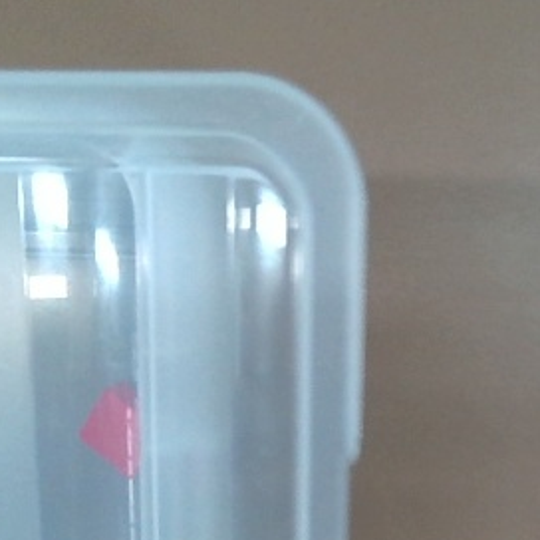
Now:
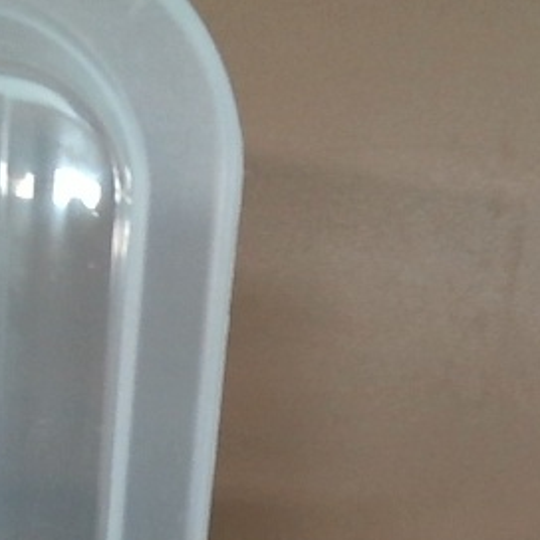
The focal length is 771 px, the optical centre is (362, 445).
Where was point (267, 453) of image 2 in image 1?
[437, 396]
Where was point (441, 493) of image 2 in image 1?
out of view
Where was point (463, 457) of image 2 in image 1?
out of view
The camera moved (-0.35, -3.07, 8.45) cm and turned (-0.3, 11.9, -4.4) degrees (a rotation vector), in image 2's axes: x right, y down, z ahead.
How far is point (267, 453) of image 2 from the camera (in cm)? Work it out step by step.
Same point in image 1: (437, 396)
Lens distortion: small
Without the rotation = (437, 396) rotated by (0.3, -11.9, 4.4) degrees = (280, 392)
Disparity in y = 392 - 453 = -61 px
Pixels from centre = 392 - 445 = -53 px
Depth = (focal length · move down - pixels from centre · move ahead) / disparity = (771 · (-3.07) - (-53) · 8.45) / (-61) = (-2366.97 - (-447.85)) / (-61) = -1919.12 / (-61) = 31.5 cm
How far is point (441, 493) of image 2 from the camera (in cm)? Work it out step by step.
Same point in image 1: out of view, so can't triangulate
Depth ≈ 32.5 cm
